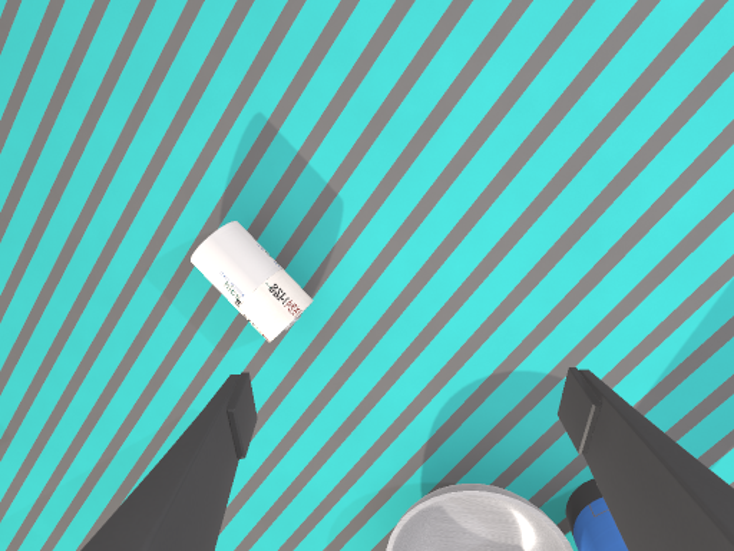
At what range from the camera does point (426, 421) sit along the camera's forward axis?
0.827ft

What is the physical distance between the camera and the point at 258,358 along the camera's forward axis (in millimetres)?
261

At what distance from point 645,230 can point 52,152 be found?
33.5 cm

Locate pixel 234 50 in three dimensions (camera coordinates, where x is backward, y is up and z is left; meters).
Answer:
(-0.223, 0.119, 0.070)

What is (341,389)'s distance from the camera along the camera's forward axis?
0.841 feet

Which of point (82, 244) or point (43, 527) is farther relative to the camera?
point (43, 527)

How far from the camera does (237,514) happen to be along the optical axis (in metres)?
0.29

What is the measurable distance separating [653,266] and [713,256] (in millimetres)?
27

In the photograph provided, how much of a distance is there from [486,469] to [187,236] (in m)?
0.23

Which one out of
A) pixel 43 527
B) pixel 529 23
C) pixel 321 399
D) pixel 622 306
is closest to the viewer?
pixel 529 23

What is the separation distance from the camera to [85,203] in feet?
0.84

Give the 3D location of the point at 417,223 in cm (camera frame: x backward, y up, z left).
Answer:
(-22.7, 2.8, -2.7)

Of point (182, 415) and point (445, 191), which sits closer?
point (445, 191)

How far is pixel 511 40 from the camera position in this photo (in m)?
0.20

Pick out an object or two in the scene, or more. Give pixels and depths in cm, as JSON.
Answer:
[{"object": "battery", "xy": [251, 280], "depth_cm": 21.6}, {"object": "bowl", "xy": [476, 523], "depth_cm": 25.7}]

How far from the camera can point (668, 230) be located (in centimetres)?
20.9

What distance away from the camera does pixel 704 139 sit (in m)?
0.20

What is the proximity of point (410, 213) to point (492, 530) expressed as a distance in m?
0.20
